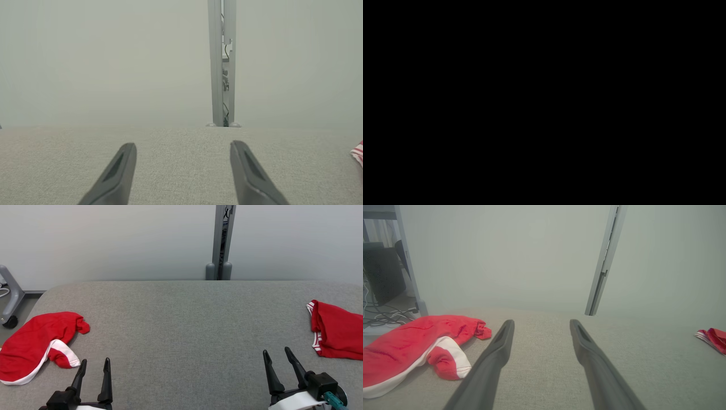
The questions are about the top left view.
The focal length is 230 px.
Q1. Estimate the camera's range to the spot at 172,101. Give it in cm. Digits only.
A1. 78.0

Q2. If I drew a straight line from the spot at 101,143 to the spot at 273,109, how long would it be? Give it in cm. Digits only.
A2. 51.6

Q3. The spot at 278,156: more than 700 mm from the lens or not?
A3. Nope

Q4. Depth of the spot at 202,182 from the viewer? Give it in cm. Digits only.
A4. 29.2

